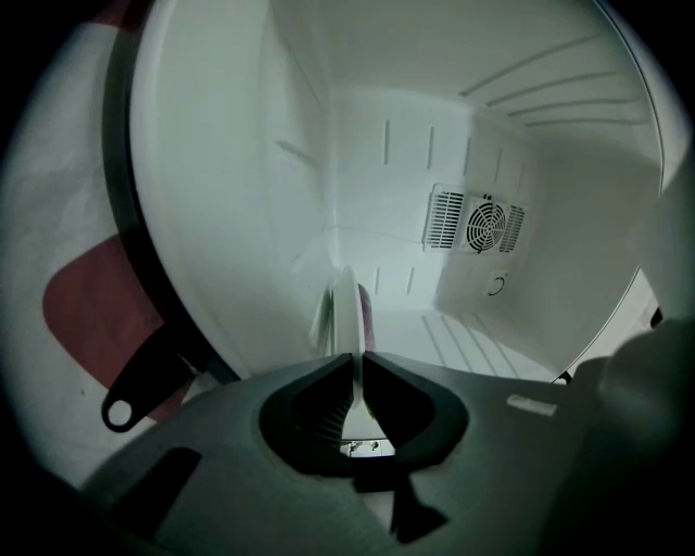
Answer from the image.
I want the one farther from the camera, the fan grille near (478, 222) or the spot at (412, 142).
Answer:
the fan grille near (478, 222)
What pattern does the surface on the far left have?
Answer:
Large dark red shapes on white
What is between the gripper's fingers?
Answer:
A thin, pale, upright object
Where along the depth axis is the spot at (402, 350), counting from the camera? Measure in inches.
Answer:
9.9 in
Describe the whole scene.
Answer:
A gripper with black fingers is reaching into a white, box-like compartment that looks like the inside of a refrigerator. The back wall has a round fan grille with slotted vents beside it, and there are molded ridges on the walls. A pale surface with dark red shapes is visible outside on the left.
